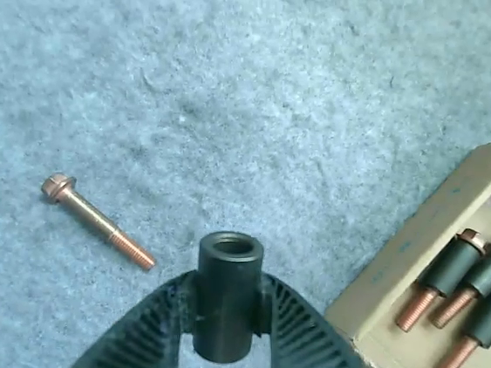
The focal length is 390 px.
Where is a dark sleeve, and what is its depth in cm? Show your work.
Pixel: (228, 305)
Edges: (221, 363), (233, 232)
Apparent span = √((233 - 221)² + (363 - 232)²) = 132 px
Actual span ≈ 4.0 cm
Depth = focal length × actual span / apparent span = 390 × 4.0 / 132 = 11.8 cm
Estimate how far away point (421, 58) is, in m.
0.26
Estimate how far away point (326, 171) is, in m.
0.24
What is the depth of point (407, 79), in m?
0.25
